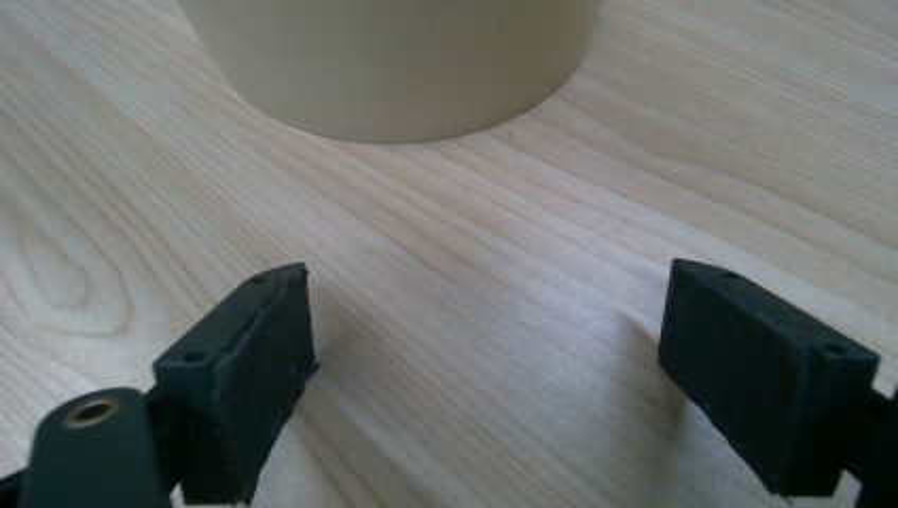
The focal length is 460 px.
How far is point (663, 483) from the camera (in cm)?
8.9
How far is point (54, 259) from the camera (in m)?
0.114
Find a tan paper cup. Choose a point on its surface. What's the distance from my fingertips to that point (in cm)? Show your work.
Where the fingertips would meet: at (484, 280), depth ≈ 11.2 cm
Tan paper cup: at (384, 70), depth ≈ 11.2 cm
Ahead = object depth - fingertip depth = 11.2 - 11.2 = 0.0 cm
Right of the fingertips ≈ -2.4 cm
Down from the fingertips ≈ -5.1 cm
Straight-line distance = sqrt(ahead^2 + right^2 + down^2) = sqrt(0.0^2 + (-2.4)^2 + (-5.1)^2) = 5.6 cm
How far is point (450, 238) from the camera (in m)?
0.117
